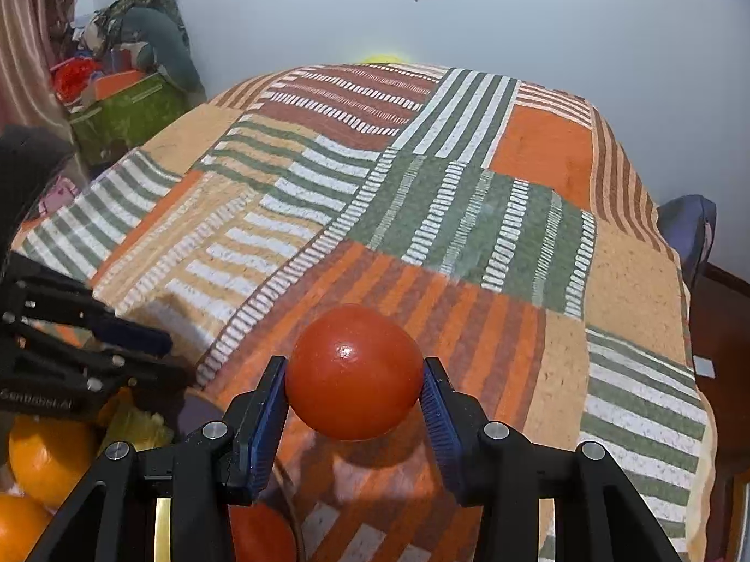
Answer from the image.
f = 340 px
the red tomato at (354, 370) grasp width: 4 centimeters
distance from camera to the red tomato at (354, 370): 10 centimeters
